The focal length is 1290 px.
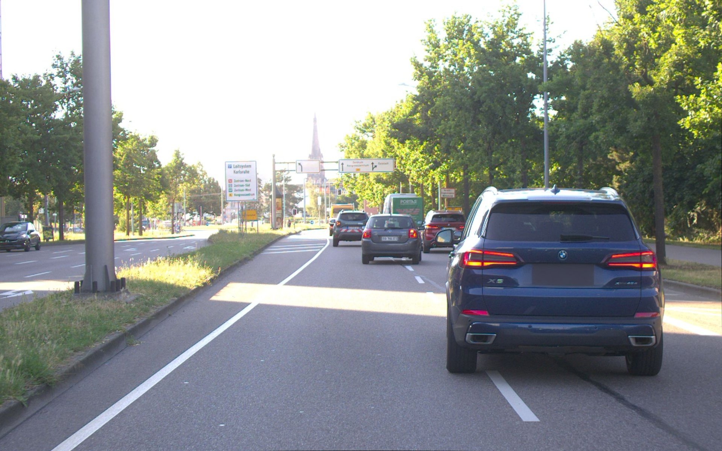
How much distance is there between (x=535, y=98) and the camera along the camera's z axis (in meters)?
49.0

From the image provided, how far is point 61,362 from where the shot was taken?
10611mm

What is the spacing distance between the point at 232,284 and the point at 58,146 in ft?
182

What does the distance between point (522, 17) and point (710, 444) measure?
43562 millimetres

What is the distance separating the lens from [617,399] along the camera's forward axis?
1090 centimetres

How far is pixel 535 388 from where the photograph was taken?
1135cm

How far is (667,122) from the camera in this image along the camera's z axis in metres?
29.6

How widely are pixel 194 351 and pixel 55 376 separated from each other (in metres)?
4.00

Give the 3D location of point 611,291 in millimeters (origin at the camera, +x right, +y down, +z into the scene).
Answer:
(2072, 577, 10550)

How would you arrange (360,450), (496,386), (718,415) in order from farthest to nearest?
(496,386) → (718,415) → (360,450)

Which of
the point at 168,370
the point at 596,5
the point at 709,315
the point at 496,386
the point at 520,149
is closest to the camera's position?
the point at 496,386

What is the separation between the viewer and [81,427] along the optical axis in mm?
9115

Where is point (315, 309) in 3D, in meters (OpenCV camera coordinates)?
(-0.67, 1.38, 20.20)

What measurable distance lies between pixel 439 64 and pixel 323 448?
63.2 meters

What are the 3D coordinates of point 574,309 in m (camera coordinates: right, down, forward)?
(1.76, 0.72, 10.55)

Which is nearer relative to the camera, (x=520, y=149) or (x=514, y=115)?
(x=514, y=115)

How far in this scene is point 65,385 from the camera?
1005 cm

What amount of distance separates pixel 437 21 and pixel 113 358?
6014cm

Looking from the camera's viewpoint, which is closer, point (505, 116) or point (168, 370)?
point (168, 370)

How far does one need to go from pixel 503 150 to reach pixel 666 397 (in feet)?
167

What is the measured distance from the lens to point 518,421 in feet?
31.1

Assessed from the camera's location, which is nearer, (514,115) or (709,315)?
(709,315)

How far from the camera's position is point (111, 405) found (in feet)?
33.0
